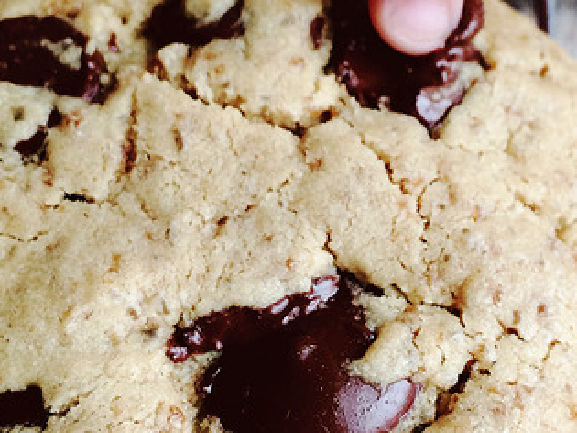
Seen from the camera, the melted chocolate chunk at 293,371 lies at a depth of 15.2 centimetres.
